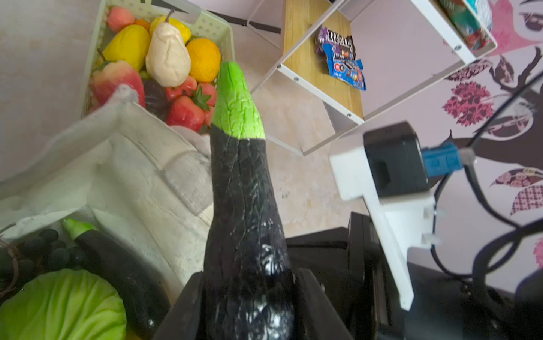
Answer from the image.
The scene depth at the surface at 38,316 is 7 inches.
In this image, the depth of the surface at 517,94 is roughly 20 inches.
Between the surface at 114,23 and the surface at 142,319, the one lying at greater depth is the surface at 114,23.
Seen from the camera, the surface at 168,142 lies at a depth of 6 inches.
The scene depth at the surface at 257,190 is 4 inches.
The surface at 296,190 and the surface at 38,316 are 17 inches apart.
